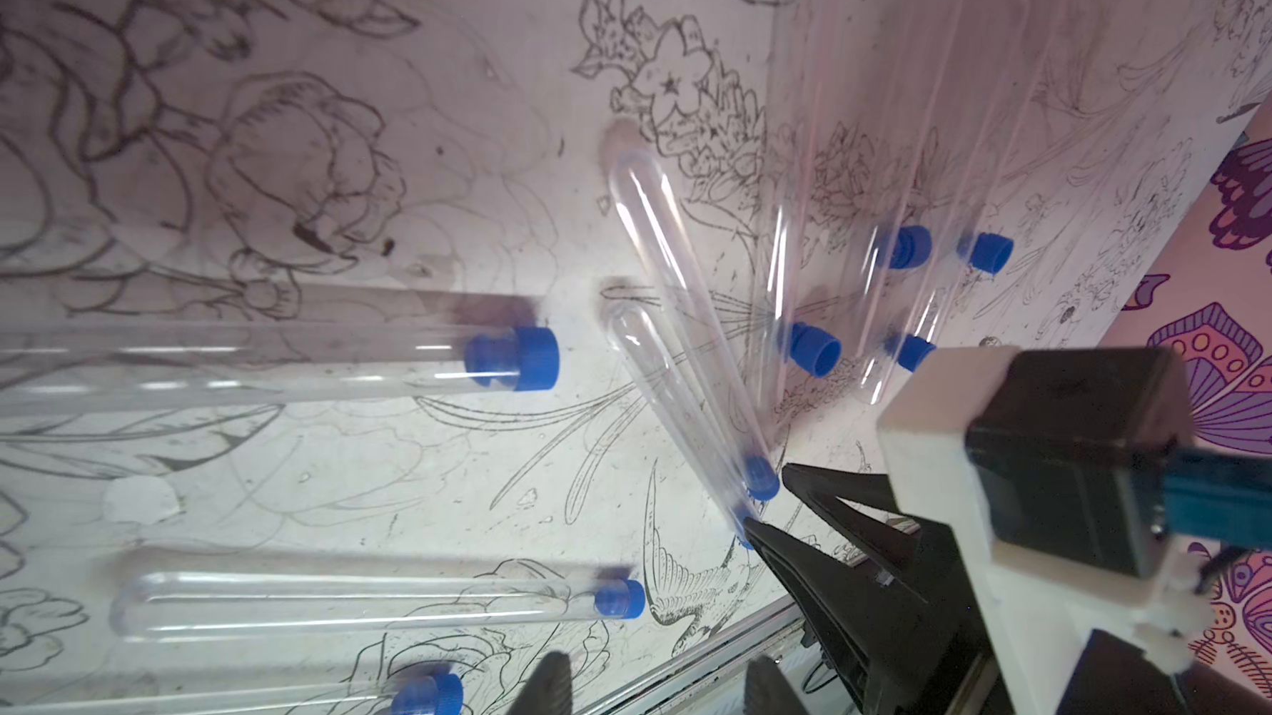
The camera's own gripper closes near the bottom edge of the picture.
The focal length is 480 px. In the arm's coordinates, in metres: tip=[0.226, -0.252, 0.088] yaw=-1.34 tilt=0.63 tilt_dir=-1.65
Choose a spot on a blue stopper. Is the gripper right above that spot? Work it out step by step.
Blue stopper: pixel (816, 352)
Going straight down, the gripper lands at: (516, 452)
Error right in the picture ≈ 0.108 m
Error up in the picture ≈ 0.006 m
Picture right, in the arm's axes = (cos(yaw), sin(yaw)) = (cos(-1.34), sin(-1.34)) = (0.229, -0.973)
Picture up, in the arm's axes = (-sin(yaw), cos(yaw)) = (0.973, 0.229)
Move = error right * picture right + error up * picture up = 0.108 * (0.229, -0.973) + 0.006 * (0.973, 0.229) = (0.031, -0.104) m
New position = tip + move = (0.226, -0.252) + (0.031, -0.104) = (0.257, -0.356) m
Distance to move = sqrt(0.031^2 + (-0.104)^2) = 0.109 m
Lined up (within 0.02 m)? 0.109 >= 0.02, so no
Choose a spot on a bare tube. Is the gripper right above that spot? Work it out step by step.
Bare tube: pixel (168, 604)
Going straight down, the gripper lands at: (516, 452)
Error right in the picture ≈ -0.084 m
Error up in the picture ≈ -0.003 m
Picture right, in the arm's axes = (cos(yaw), sin(yaw)) = (cos(-1.34), sin(-1.34)) = (0.229, -0.973)
Picture up, in the arm's axes = (-sin(yaw), cos(yaw)) = (0.973, 0.229)
Move = error right * picture right + error up * picture up = -0.084 * (0.229, -0.973) + (-0.003) * (0.973, 0.229) = (-0.022, 0.081) m
New position = tip + move = (0.226, -0.252) + (-0.022, 0.081) = (0.204, -0.171) m
Distance to move = sqrt((-0.022)^2 + 0.081^2) = 0.084 m
Lined up (within 0.02 m)? 0.084 >= 0.02, so no
